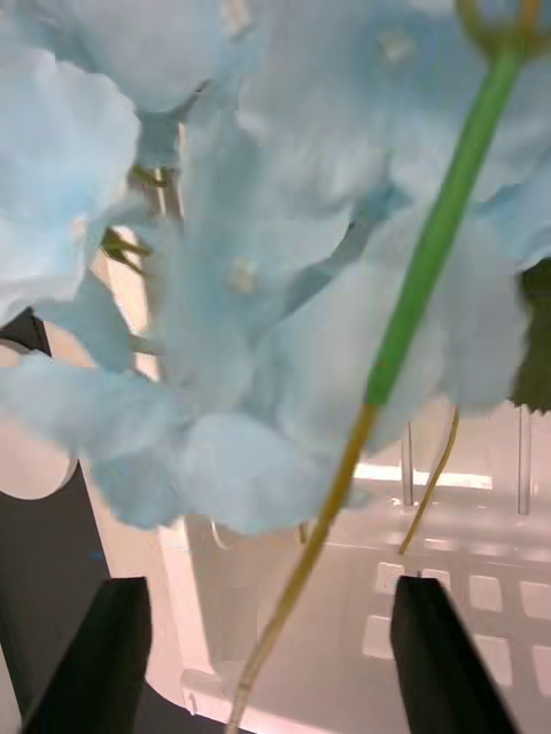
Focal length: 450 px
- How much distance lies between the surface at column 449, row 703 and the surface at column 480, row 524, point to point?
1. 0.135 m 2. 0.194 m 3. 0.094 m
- 2
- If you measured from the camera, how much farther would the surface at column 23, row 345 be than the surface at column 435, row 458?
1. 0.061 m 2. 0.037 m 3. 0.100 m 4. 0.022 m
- 3
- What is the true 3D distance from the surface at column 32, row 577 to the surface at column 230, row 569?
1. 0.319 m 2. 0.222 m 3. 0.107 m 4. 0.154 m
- 1
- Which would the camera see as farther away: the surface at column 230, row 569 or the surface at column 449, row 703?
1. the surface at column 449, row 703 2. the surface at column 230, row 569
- 2
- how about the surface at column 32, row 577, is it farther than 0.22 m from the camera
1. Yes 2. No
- 1
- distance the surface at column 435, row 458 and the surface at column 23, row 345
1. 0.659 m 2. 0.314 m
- 2
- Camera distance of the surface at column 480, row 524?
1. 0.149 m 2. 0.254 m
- 2
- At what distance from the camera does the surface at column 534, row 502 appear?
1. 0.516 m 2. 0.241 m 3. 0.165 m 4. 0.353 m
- 2
